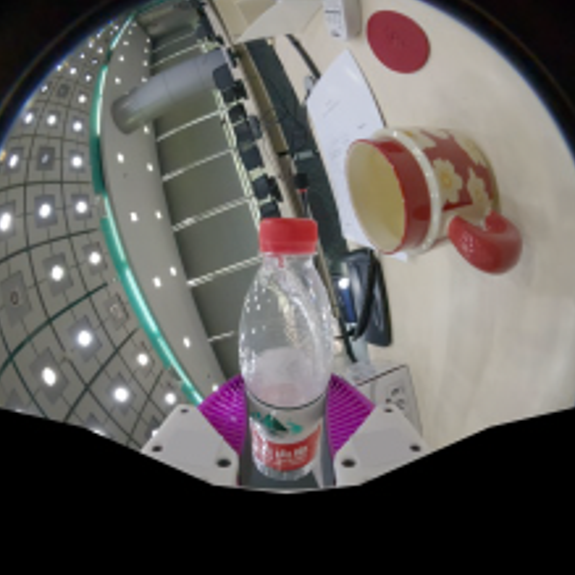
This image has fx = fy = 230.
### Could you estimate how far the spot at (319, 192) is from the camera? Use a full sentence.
The camera is separated from the spot at (319, 192) by 162 cm.

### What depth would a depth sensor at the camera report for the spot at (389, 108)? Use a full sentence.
The distance between the lens and the spot at (389, 108) is 16 cm.

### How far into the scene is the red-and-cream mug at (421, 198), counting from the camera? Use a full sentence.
The red-and-cream mug at (421, 198) has a depth from the camera of 10 cm.

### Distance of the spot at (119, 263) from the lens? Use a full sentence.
Looking through the camera, the spot at (119, 263) is about 270 cm away.

